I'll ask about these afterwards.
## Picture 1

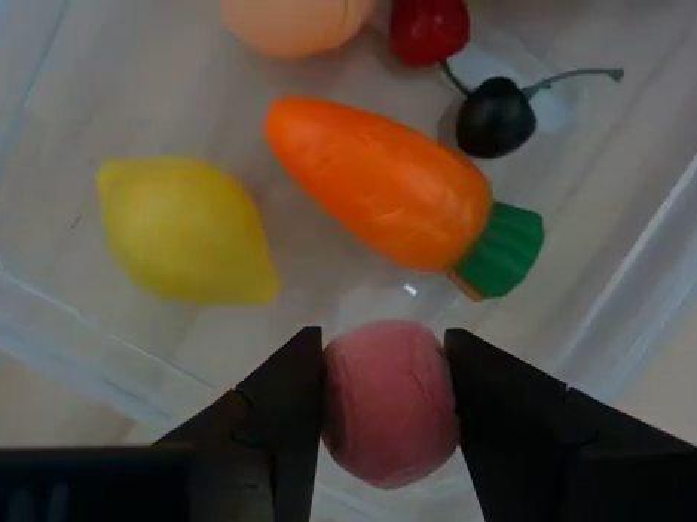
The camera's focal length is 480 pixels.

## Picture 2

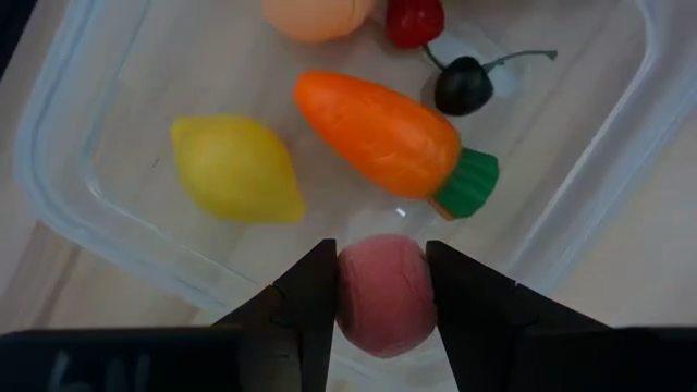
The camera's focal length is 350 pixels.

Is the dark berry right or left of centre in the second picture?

right

